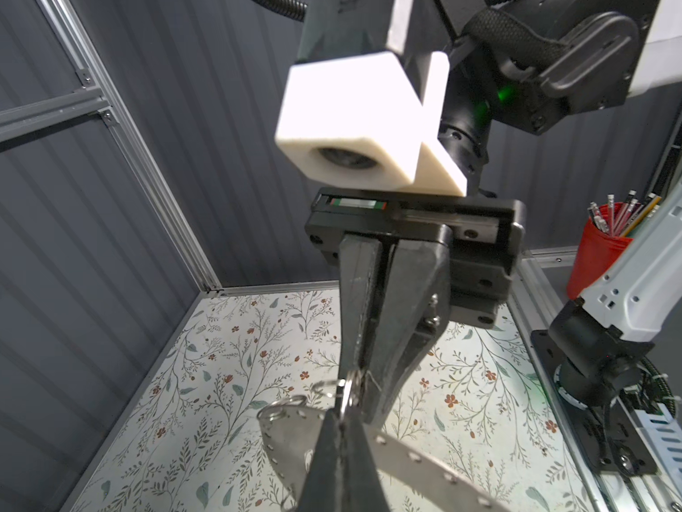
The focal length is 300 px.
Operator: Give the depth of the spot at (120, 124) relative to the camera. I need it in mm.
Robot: 583 millimeters
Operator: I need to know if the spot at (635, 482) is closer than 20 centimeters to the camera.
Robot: No
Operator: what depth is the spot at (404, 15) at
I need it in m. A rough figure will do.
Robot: 0.07 meters
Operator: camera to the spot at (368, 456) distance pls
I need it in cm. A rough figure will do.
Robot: 7 centimeters
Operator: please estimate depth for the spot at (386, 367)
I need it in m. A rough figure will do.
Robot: 0.12 meters
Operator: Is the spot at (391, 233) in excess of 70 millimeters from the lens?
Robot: Yes
